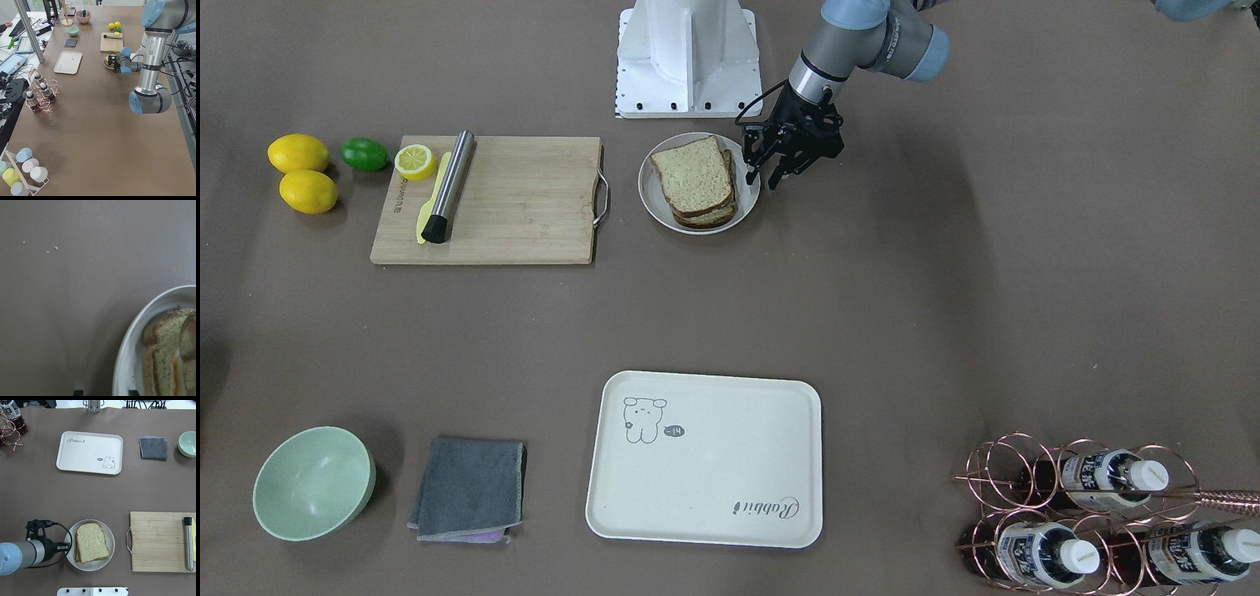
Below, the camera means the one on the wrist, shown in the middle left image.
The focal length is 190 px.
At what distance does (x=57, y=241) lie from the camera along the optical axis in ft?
0.59

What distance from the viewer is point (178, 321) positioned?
0.18 m

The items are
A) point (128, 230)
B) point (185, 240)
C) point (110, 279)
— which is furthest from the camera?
point (185, 240)

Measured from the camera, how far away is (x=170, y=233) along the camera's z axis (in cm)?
23.6

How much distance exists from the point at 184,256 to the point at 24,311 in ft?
0.64

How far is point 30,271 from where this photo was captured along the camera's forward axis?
0.16 m

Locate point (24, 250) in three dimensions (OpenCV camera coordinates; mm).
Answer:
(-65, -41, 165)

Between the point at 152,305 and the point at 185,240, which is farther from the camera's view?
the point at 185,240

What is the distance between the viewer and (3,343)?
14.5 centimetres

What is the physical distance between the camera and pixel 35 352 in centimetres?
15.3

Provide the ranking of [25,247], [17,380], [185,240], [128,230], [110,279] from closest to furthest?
[17,380] < [25,247] < [110,279] < [128,230] < [185,240]

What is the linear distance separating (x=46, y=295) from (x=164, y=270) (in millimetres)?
136

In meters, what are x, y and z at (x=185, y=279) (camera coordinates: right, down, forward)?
(0.104, -0.022, 0.229)

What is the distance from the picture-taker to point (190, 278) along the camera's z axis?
0.765ft

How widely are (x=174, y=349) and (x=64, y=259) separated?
0.425 ft

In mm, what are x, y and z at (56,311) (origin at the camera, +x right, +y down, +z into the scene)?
(-36, 12, 165)

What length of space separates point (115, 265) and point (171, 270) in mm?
73

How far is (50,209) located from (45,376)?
0.15 m

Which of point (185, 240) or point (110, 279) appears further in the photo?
point (185, 240)

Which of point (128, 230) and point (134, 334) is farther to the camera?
point (128, 230)

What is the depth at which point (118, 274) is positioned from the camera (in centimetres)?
19.6

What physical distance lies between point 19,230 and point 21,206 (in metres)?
0.03

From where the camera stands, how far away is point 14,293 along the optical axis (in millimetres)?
155
